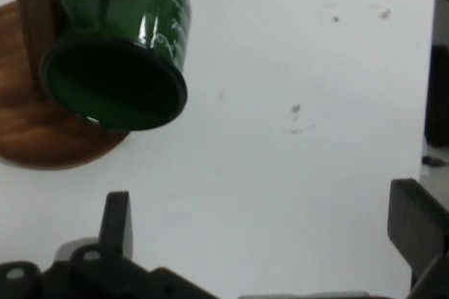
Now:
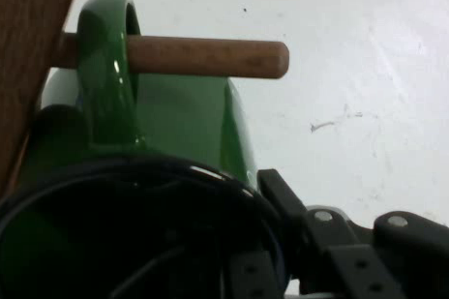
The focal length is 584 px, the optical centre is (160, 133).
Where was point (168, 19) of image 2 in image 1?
out of view
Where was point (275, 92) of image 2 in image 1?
out of view
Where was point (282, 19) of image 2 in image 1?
out of view
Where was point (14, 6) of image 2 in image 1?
out of view
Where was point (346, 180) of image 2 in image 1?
out of view
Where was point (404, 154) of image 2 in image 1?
out of view
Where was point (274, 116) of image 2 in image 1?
out of view
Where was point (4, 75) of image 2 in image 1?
out of view
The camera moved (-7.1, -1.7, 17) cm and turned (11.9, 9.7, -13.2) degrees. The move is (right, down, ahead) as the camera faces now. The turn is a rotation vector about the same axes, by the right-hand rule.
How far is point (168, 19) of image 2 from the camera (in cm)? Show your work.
In image 1: out of view, so can't triangulate
Depth ≈ 38.9 cm
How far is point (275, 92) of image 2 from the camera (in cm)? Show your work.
In image 1: out of view, so can't triangulate
Depth ≈ 39.5 cm
